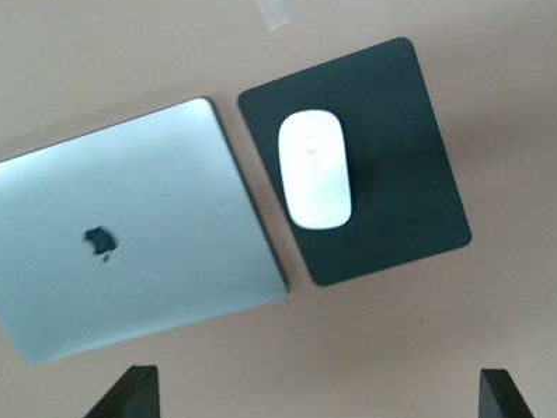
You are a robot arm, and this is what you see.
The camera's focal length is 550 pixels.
1. Is the white mouse right of the gripper or left of it?
left
2. Along the line the hand is pointing, how far ahead of the fingertips does the laptop lie in m?
0.359 metres
3. Horizontal alignment with the laptop requires moving which way, left or right?
left
4. In the gripper frame, how far must I translate up or down so I'm aligned with the white mouse in m?
up by 0.065 metres
5. Robot, how far forward along the tool axis is the white mouse from your fingertips in m?
0.323 metres
